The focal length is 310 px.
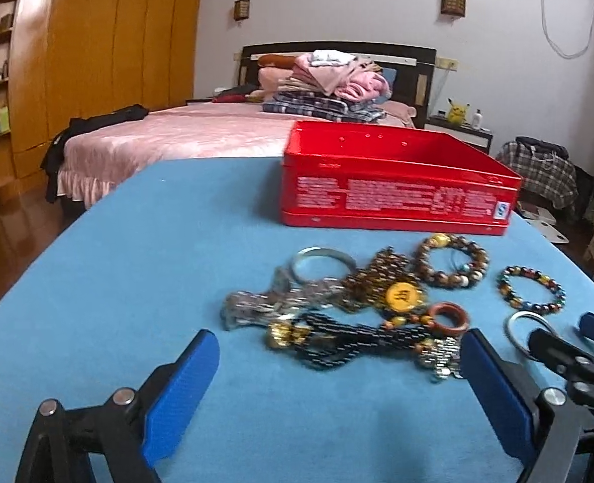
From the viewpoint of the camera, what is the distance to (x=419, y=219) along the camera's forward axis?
0.277 m

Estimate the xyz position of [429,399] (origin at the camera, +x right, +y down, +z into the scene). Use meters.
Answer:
(0.063, 0.078, 0.128)

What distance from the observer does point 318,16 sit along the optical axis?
229.6cm

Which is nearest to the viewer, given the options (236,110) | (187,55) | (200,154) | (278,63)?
(200,154)

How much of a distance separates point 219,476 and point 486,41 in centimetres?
269.3

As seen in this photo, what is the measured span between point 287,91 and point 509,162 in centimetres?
155.2

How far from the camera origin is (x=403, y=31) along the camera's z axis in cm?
199.3

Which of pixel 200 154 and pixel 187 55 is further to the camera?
pixel 187 55

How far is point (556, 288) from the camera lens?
0.192 metres

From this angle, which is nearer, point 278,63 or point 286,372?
point 286,372

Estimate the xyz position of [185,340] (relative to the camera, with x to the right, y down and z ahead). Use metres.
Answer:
(-0.066, 0.056, 0.165)

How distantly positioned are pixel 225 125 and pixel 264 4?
2427 millimetres

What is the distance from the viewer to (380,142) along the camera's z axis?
0.461 metres

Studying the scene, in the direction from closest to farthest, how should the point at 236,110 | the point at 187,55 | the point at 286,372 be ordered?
the point at 286,372 < the point at 236,110 < the point at 187,55

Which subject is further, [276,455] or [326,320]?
[326,320]

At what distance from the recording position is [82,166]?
1160 millimetres

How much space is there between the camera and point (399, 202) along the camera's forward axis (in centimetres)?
27.1

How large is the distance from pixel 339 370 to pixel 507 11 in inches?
107.25

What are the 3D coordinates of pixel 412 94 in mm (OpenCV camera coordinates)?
(879, -1182, 2130)

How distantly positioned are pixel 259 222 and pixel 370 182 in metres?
0.110

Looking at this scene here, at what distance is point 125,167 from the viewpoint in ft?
2.980

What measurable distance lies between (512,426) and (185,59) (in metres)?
4.112

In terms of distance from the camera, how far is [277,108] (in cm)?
153.4
